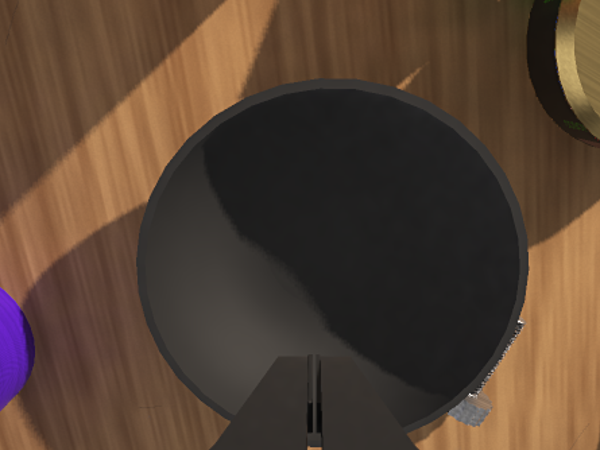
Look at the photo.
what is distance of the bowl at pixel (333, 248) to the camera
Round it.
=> ~22cm.
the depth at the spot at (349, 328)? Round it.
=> ~23cm.
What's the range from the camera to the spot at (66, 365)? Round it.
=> ~25cm.
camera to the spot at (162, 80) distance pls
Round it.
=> ~21cm.
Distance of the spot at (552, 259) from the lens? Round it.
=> ~23cm.
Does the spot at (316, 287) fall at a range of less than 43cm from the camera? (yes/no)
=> Yes.
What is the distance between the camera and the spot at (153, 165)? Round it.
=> ~22cm.
